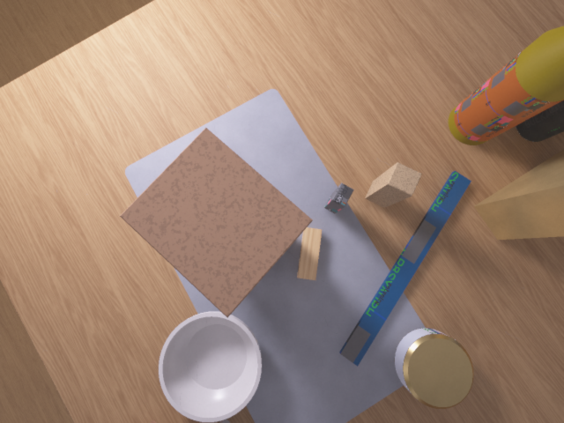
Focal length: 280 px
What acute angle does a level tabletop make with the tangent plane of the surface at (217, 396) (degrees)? ~41°
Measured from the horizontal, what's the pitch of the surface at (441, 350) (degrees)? ~0°
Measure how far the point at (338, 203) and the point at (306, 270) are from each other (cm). ~10 cm
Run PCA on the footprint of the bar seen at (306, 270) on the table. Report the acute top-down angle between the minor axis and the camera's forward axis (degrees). ~82°
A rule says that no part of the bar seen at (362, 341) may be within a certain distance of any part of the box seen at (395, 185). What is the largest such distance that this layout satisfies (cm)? ~5 cm
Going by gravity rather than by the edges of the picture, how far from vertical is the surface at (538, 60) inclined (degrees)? ~27°
